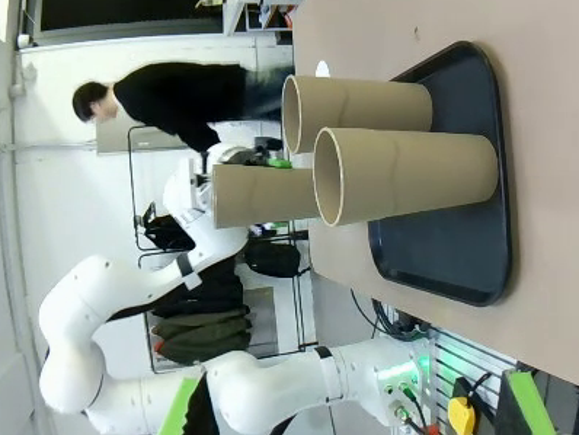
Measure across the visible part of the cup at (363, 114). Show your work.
Real size ≈ 17.0 cm
Edge pixels: (282, 114), (431, 114)
Size in the image = 431 - 282 = 149 px
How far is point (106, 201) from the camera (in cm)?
383.7
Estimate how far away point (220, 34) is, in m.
4.05
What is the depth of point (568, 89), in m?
0.38
